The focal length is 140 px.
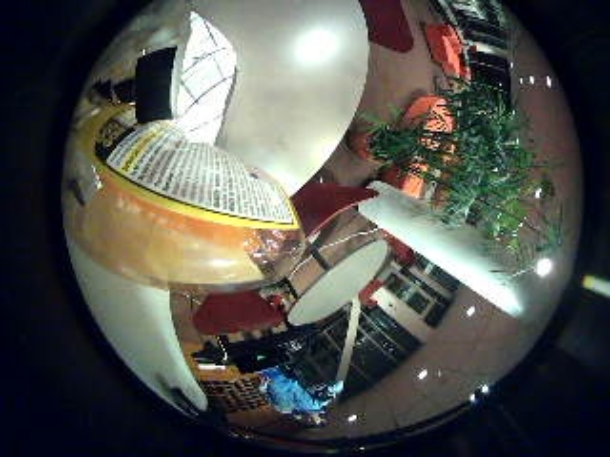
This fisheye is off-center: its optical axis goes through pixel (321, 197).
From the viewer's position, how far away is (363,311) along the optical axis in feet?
14.035

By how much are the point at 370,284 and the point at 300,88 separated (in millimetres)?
3245

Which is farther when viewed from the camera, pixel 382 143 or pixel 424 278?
pixel 424 278

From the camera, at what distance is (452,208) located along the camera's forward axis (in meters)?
0.665

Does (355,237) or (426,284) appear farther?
(426,284)

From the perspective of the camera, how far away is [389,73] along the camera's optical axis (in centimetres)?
142.7

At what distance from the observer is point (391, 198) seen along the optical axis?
1464 millimetres

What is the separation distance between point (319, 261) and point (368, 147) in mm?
1055

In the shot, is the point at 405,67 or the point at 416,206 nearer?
the point at 416,206

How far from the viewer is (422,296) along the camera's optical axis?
145.92 inches

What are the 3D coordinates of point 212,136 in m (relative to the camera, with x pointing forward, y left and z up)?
(0.199, 0.194, 0.092)

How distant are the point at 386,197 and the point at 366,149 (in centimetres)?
62.7

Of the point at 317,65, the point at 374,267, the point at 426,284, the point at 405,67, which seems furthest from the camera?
the point at 426,284

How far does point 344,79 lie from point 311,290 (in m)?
0.922

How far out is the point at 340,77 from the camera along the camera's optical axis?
12.37 inches

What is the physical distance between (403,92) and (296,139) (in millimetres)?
2253

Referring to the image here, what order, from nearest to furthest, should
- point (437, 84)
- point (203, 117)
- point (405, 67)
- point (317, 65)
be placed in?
point (203, 117), point (317, 65), point (405, 67), point (437, 84)

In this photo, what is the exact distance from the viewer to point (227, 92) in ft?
0.592

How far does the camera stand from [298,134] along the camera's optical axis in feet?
1.044

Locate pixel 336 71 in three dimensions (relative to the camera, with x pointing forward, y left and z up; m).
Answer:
(0.302, -0.030, 0.301)

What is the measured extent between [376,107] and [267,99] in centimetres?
165.2

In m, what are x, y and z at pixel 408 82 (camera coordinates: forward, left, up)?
(1.702, -1.313, 1.664)

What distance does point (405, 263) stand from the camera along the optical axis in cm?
430.9
